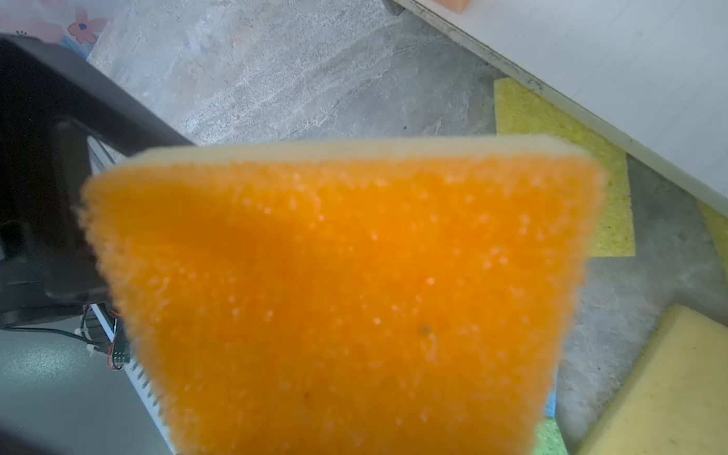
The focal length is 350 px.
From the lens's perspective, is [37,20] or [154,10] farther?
[37,20]

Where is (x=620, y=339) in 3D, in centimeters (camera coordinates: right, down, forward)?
(17.1, 7.0, 23.9)

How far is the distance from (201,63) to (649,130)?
392 millimetres

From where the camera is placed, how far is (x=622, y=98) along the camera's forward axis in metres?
0.191

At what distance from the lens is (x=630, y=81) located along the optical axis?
0.625 feet

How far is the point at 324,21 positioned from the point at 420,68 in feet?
0.349

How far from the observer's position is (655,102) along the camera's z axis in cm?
18.7

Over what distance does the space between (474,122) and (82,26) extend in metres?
0.535

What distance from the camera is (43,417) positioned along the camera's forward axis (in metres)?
0.406

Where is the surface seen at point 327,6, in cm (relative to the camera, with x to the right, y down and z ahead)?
(-3.5, -19.5, 32.7)

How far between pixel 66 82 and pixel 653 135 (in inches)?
9.75

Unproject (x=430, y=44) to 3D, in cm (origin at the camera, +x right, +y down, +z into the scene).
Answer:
(5.5, -14.4, 29.3)

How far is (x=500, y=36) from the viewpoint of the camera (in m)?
0.212

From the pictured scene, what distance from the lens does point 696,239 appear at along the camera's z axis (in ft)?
0.752

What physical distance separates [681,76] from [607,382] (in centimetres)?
17.8

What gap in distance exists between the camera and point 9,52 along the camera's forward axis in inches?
3.36

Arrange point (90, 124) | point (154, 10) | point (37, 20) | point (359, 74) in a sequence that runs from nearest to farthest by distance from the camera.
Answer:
point (90, 124) < point (359, 74) < point (154, 10) < point (37, 20)

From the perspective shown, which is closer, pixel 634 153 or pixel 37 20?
pixel 634 153

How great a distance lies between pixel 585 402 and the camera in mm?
242

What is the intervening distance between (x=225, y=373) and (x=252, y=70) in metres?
0.346

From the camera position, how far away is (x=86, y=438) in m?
0.380

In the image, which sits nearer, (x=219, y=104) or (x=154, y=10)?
(x=219, y=104)

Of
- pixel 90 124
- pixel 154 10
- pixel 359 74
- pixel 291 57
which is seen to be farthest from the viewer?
pixel 154 10
